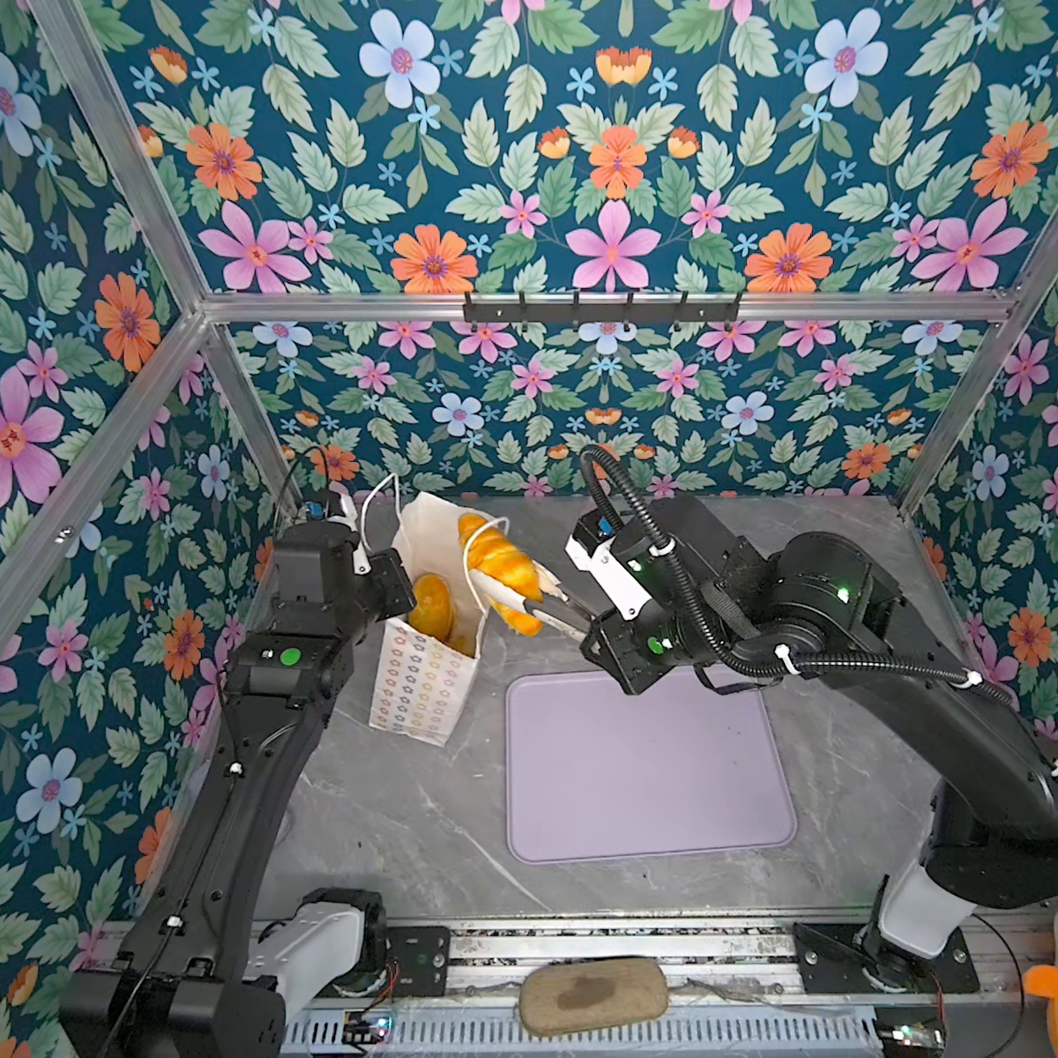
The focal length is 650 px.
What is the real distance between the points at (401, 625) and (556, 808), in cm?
34.8
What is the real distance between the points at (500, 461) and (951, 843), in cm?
91.9
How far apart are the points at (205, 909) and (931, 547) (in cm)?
123.0
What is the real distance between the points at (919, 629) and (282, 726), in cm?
44.4
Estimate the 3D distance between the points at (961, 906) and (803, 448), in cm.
81.4
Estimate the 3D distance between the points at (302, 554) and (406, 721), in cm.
40.4
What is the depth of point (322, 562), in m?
0.532
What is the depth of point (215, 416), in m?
1.037
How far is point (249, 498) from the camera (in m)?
1.147
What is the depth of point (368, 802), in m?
0.885
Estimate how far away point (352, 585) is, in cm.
59.2
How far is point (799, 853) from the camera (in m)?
0.836
